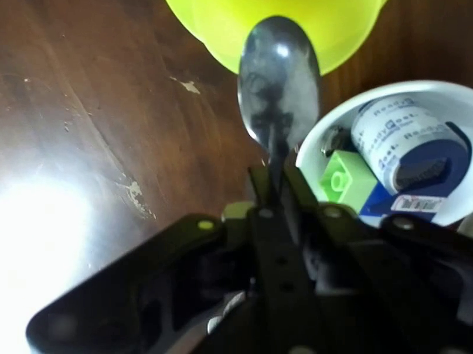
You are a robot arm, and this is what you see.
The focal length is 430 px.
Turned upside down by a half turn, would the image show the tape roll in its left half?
Yes.

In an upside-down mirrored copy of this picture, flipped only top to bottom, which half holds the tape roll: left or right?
Right.

